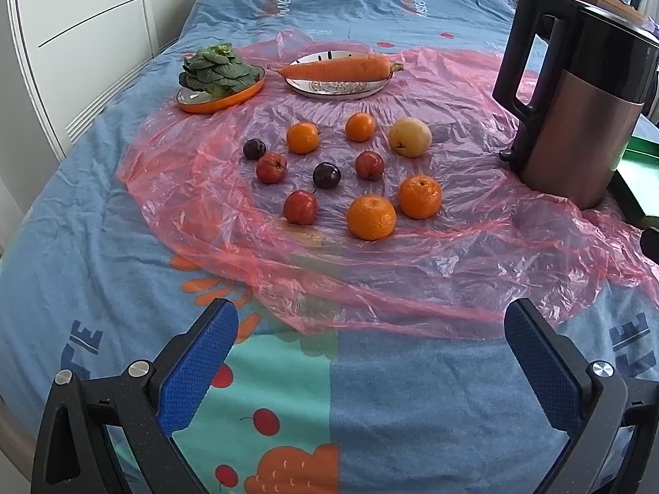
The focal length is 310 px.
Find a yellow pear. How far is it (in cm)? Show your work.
Pixel: (408, 136)
Edge pixels: (391, 127), (428, 148)
Size in the image = sqrt((428 - 391)**2 + (148 - 127)**2) = 43 px
Physical size ~ 5.1 cm
Distance = focal length * physical size / size in the image = 310 * 5.1 / 43 = 36.8 cm
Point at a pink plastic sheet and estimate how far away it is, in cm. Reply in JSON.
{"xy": [499, 242], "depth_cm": 28.7}
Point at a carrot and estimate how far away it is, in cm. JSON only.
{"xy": [363, 66], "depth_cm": 48.9}
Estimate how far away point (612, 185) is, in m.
0.350
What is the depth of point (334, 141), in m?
0.401
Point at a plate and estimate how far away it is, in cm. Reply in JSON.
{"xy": [314, 90], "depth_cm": 48.8}
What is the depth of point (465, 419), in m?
0.178
